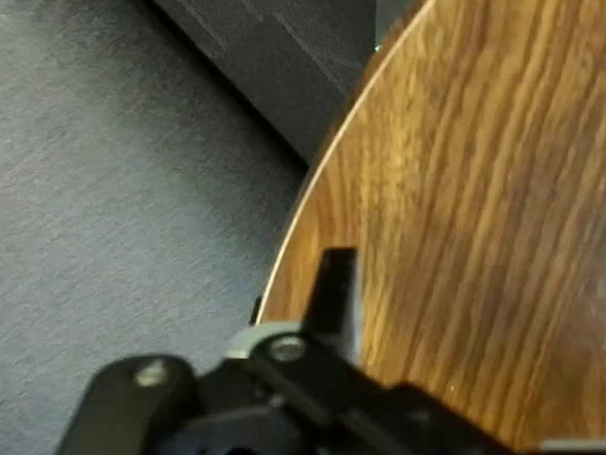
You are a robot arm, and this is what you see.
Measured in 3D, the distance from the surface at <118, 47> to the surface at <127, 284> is 12.7 inches.
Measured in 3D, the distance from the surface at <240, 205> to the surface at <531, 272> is 33.9 inches.
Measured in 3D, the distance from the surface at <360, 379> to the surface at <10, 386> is 47.1 inches.
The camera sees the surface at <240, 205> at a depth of 43.2 inches.
